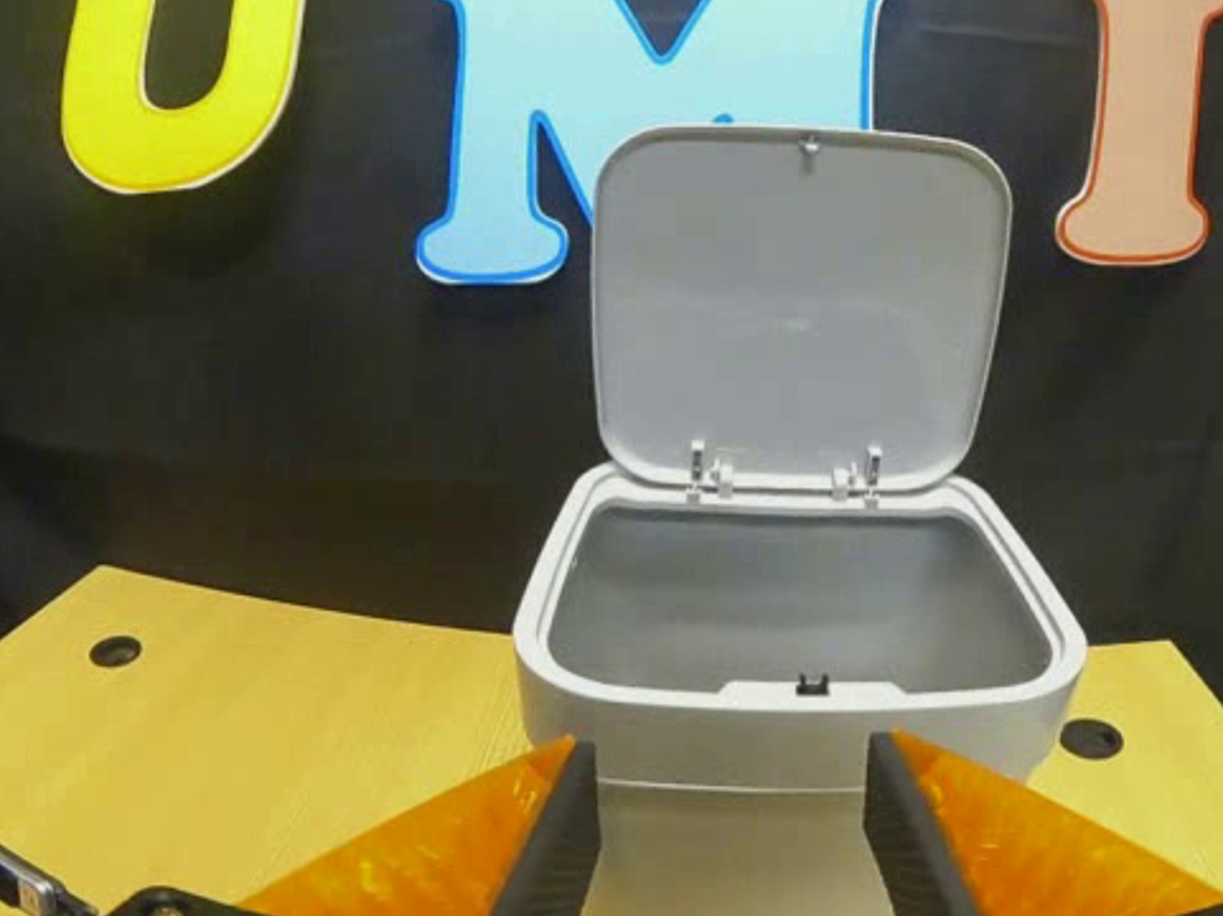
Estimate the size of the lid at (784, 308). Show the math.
Actual span ≈ 18.6 cm
Edges: (590, 299), (994, 319)
Span in pixels = √((994 - 590)² + (319 - 299)²) = 404 px
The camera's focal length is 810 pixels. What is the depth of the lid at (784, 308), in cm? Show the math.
Distance from the camera = focal length × actual span / span in pixels = 810 × 18.6 / 404 = 37.3 cm
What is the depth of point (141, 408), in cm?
58.6
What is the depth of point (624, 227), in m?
0.35
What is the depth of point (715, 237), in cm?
35.0
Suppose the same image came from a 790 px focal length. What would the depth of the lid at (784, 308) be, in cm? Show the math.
Distance from the camera = focal length × actual span / span in pixels = 790 × 18.6 / 404 = 36.4 cm
